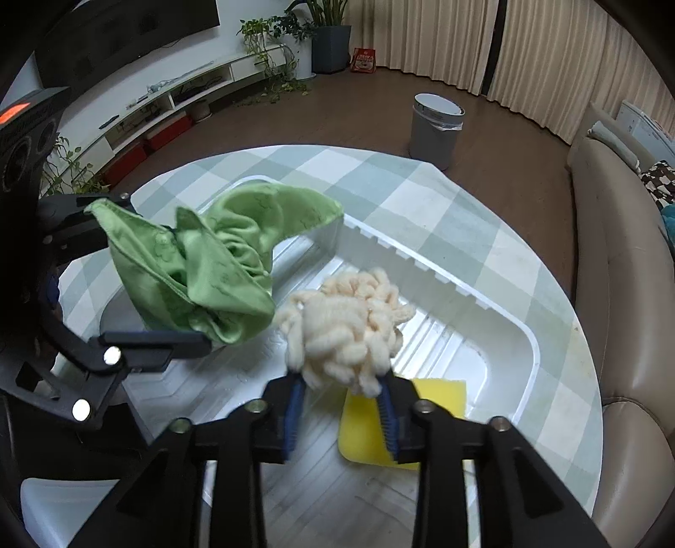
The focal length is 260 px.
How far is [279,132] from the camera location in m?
1.171

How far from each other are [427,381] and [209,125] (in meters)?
1.924

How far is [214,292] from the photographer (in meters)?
0.105

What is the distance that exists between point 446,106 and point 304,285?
99.8 centimetres

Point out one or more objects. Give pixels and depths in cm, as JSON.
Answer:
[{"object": "cream chenille mitt", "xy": [346, 325], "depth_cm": 10.1}, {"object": "grey bin", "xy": [435, 127], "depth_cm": 76.5}, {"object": "yellow sponge", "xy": [367, 426], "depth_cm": 11.6}]

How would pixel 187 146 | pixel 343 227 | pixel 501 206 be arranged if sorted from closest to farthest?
1. pixel 343 227
2. pixel 501 206
3. pixel 187 146

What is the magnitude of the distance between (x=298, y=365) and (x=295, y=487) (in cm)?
8.8

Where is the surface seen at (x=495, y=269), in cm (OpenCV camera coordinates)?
(13.1, -2.0, 18.8)

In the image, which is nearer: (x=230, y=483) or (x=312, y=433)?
(x=230, y=483)

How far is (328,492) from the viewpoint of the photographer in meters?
0.117

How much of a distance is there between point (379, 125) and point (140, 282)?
1.422m

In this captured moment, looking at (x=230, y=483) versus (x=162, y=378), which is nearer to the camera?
(x=230, y=483)

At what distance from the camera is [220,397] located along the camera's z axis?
0.479 feet

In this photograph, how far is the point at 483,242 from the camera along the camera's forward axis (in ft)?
0.662

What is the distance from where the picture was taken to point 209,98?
1.402m

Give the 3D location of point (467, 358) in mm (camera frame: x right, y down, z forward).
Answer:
(86, 44, 153)

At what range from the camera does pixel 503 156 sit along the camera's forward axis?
1.054 m

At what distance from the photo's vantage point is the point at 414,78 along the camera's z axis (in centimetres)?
172.9
